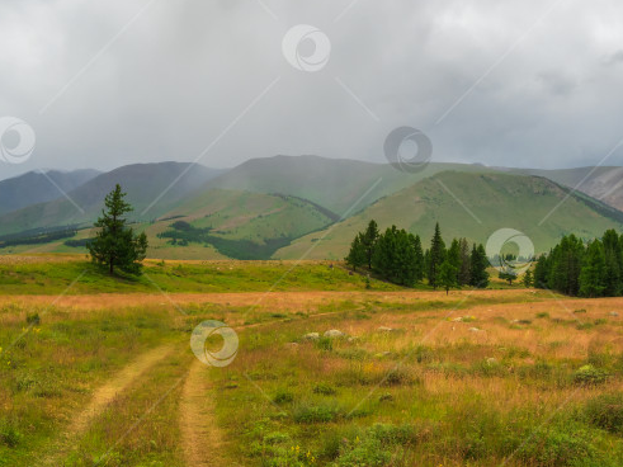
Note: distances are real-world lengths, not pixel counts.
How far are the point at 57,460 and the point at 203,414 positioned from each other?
385 centimetres

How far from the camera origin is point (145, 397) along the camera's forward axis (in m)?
12.0

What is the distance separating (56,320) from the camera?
2405cm

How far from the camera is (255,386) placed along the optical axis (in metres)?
13.5

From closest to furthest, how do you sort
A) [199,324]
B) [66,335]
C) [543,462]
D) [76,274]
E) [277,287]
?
[543,462] → [66,335] → [199,324] → [76,274] → [277,287]

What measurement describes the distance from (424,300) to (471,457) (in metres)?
53.1

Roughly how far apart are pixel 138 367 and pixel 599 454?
14.5 metres

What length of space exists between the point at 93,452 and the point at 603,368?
1492cm

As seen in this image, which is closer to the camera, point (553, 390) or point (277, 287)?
point (553, 390)

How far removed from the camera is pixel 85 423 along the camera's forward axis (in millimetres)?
9826

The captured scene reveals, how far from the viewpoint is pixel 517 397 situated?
10.6 metres

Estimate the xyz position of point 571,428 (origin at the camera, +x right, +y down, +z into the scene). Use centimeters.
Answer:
(514, 392, 867)

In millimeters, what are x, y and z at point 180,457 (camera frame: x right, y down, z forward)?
(-2654, 4547, 8282)

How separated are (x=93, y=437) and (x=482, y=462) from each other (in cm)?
790

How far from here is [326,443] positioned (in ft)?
27.8

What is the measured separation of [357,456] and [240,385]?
7.06 meters

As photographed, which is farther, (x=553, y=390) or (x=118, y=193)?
(x=118, y=193)

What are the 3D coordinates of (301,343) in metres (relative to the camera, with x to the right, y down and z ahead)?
(-0.54, 5.28, 20.14)

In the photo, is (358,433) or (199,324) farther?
(199,324)

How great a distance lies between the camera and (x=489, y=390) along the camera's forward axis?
1137cm

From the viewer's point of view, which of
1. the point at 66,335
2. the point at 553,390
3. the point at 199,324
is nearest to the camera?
the point at 553,390

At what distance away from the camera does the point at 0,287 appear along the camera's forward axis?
169 feet

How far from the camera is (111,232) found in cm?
6701
